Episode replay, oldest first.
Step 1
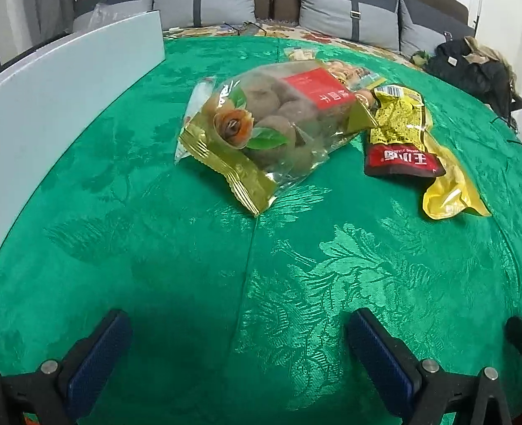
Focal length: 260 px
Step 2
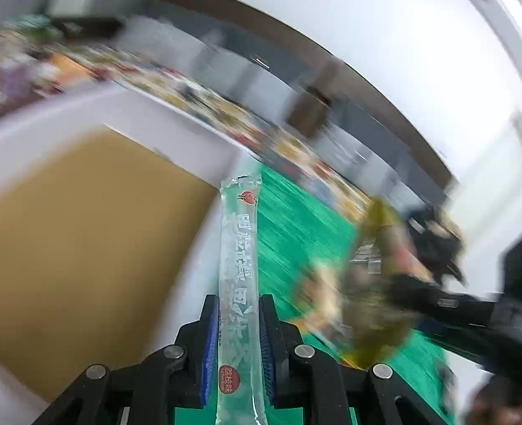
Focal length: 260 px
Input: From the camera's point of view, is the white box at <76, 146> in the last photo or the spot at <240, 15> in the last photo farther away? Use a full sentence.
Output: In terms of distance to the camera, between the spot at <240, 15> in the last photo and the white box at <76, 146> in the last photo the larger belongs to the spot at <240, 15> in the last photo.
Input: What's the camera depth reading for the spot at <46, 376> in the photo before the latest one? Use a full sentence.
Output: The distance from the camera to the spot at <46, 376> in the photo before the latest one is 4.4 centimetres.
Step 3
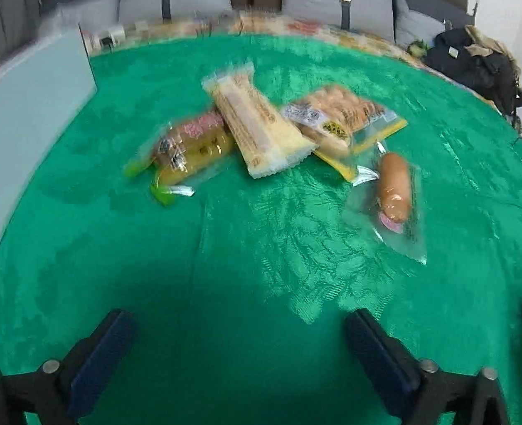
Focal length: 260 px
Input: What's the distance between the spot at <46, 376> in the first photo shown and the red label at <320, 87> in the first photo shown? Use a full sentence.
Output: The Euclidean distance from the spot at <46, 376> in the first photo shown to the red label at <320, 87> in the first photo shown measures 19.0 centimetres.
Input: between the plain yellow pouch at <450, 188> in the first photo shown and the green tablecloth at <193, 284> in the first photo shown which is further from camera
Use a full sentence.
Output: Of the plain yellow pouch at <450, 188> in the first photo shown and the green tablecloth at <193, 284> in the first photo shown, the camera is farther from the plain yellow pouch.
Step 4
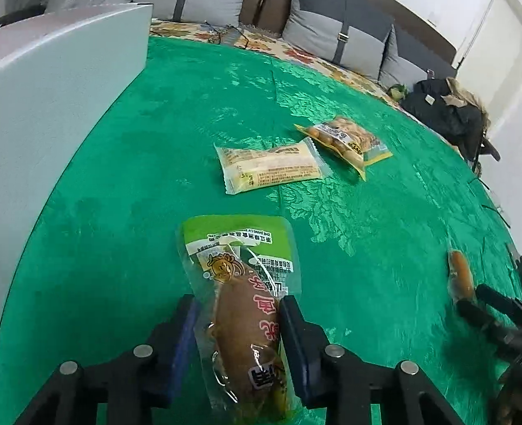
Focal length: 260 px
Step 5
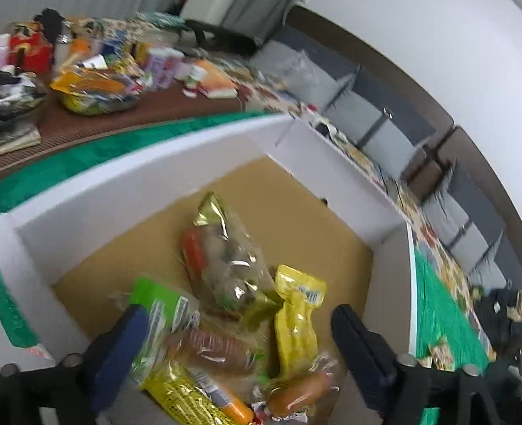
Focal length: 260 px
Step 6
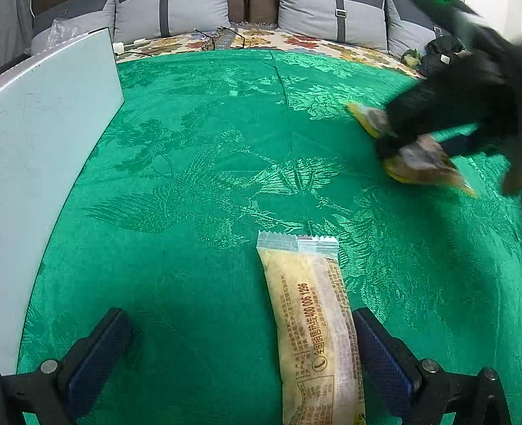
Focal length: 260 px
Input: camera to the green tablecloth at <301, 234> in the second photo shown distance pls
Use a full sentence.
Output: From where the picture was taken, the green tablecloth at <301, 234> in the second photo shown is about 57.1 centimetres away.
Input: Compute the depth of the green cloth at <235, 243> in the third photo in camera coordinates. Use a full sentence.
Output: Measured from the camera, the green cloth at <235, 243> in the third photo is 13.3 centimetres away.
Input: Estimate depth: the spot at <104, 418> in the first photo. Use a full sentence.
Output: The photo places the spot at <104, 418> in the first photo at a depth of 6.8 centimetres.
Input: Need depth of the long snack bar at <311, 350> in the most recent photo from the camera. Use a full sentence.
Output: From the lens, the long snack bar at <311, 350> in the most recent photo is about 8.9 centimetres away.
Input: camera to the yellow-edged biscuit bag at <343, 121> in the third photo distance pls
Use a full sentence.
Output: The yellow-edged biscuit bag at <343, 121> in the third photo is at a depth of 17.3 centimetres.
